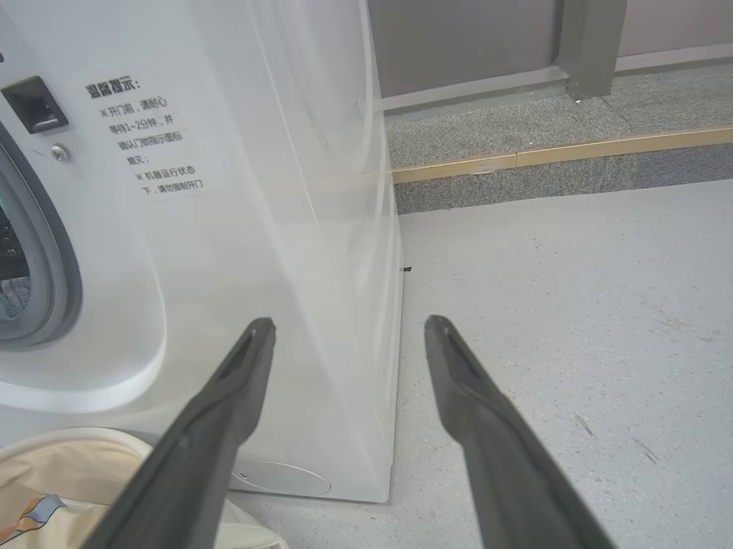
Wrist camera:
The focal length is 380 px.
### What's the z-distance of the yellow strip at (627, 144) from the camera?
I'd say 74.9 cm.

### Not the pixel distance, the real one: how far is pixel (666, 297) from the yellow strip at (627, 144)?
Best guess: 33.4 cm.

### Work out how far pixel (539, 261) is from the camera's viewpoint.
I'd estimate 70.5 cm.

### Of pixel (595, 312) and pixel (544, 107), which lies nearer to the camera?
Pixel (595, 312), by the look of it.

